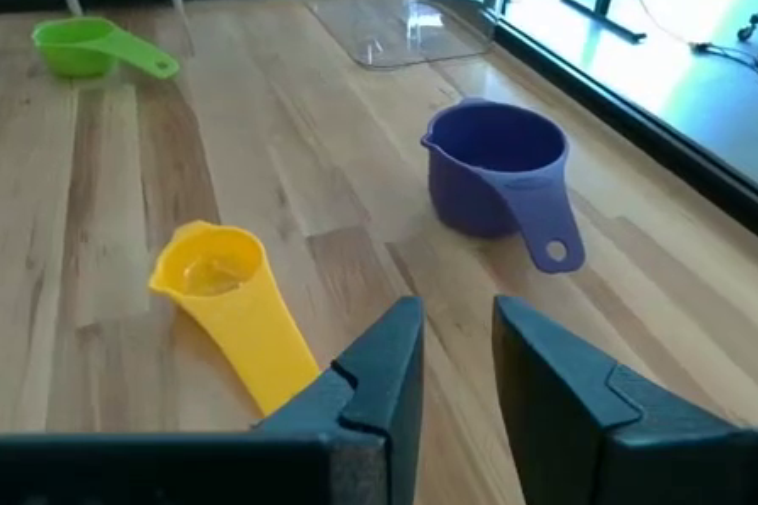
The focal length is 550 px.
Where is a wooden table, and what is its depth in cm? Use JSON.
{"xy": [11, 239], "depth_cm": 31.9}
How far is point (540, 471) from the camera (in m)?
0.08
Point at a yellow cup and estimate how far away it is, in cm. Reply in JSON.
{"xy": [219, 277], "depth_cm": 29.5}
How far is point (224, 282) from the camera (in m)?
0.29
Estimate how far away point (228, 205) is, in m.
0.35
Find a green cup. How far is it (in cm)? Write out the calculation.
Position in the image: (82, 43)
Endpoints: (38, 48), (157, 45)
Apparent size = √((157 - 38)² + (48 - 45)²) = 119 px
Physical size ≈ 9.5 cm
Distance from the camera = focal length × physical size / apparent size = 550 × 9.5 / 119 = 43.9 cm
